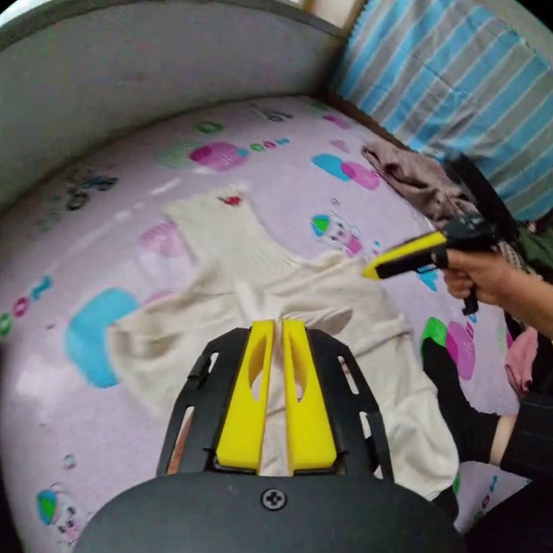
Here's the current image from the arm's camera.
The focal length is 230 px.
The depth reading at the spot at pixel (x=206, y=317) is 26.6 centimetres.
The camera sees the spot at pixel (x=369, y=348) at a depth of 29.2 centimetres.
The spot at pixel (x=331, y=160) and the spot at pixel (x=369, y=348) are 48.3 centimetres apart.
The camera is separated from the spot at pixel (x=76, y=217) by 30.6 centimetres.
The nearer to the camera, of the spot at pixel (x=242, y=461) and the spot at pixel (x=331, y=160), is the spot at pixel (x=242, y=461).
